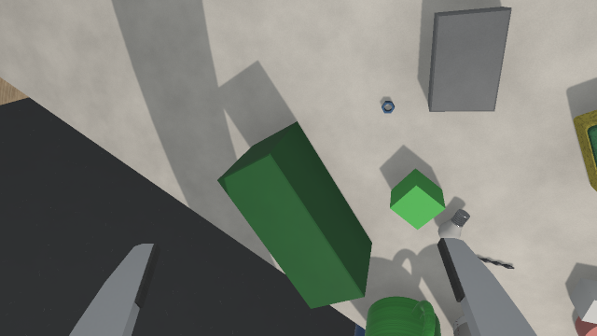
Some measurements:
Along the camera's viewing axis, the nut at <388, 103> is 284 millimeters out.
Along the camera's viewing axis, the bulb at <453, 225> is 307 millimeters out.
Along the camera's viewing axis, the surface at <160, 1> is 305 millimeters out.
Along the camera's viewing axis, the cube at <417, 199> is 286 millimeters out.
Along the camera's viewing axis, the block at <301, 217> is 274 millimeters out.
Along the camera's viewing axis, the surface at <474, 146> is 285 millimeters out.
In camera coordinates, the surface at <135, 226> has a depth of 733 millimeters.
